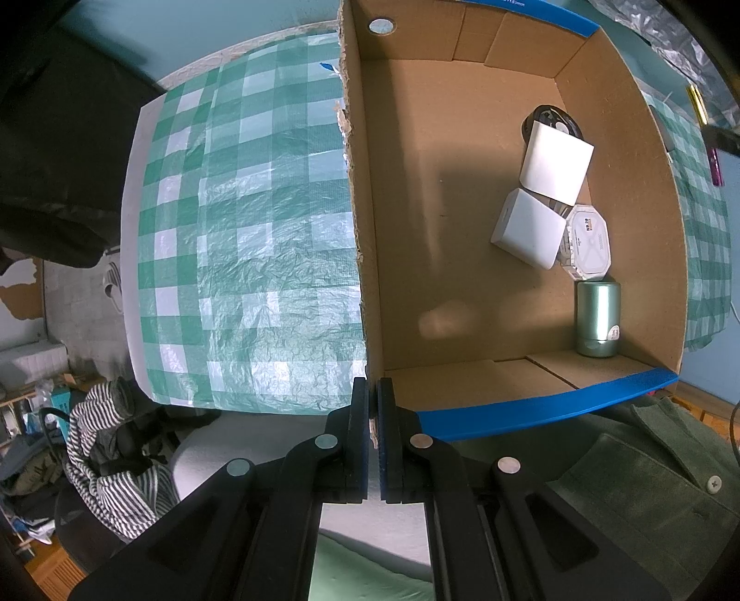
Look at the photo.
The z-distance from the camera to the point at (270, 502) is 5 cm.
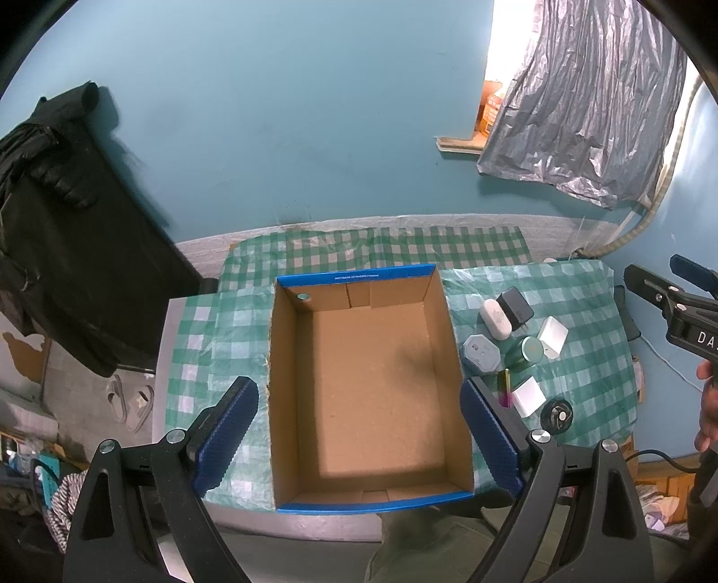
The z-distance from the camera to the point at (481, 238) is 92 cm.
